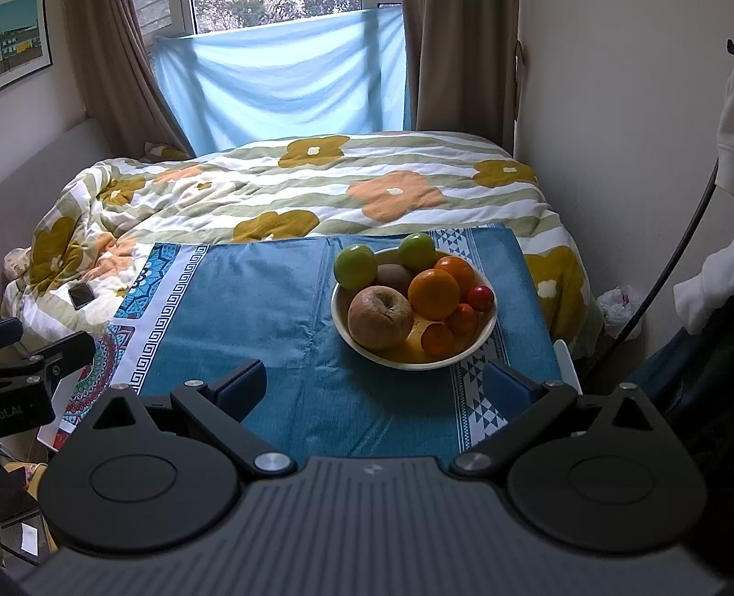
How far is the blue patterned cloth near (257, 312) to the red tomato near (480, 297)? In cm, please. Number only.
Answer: 29.7
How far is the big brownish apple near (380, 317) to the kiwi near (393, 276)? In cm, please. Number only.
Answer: 10.1
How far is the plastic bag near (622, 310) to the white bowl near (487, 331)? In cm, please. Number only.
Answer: 65.9
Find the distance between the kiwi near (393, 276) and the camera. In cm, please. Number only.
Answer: 43.9
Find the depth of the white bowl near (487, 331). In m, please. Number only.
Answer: 0.367
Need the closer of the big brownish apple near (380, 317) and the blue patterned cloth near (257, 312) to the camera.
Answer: big brownish apple
